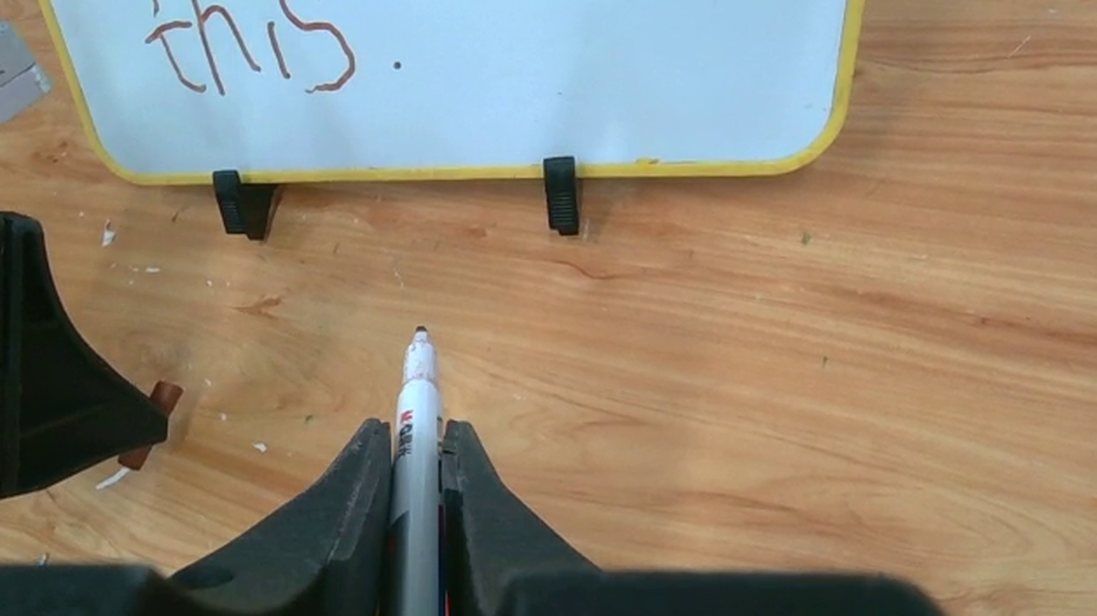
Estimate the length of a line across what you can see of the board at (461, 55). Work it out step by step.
True size: about 34.4 cm
Edge pixels: (60, 55), (853, 55)
Size in pixels = 853 - 60 = 793 px
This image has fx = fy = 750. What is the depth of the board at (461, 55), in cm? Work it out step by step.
Distance from the camera = focal length * true size / size in pixels = 750 * 34.4 / 793 = 32.5 cm
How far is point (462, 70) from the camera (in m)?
0.31
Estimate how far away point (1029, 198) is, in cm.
29.3
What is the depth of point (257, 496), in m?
0.33
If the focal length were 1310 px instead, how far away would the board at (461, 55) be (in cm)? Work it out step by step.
Distance from the camera = focal length * true size / size in pixels = 1310 * 34.4 / 793 = 56.8 cm
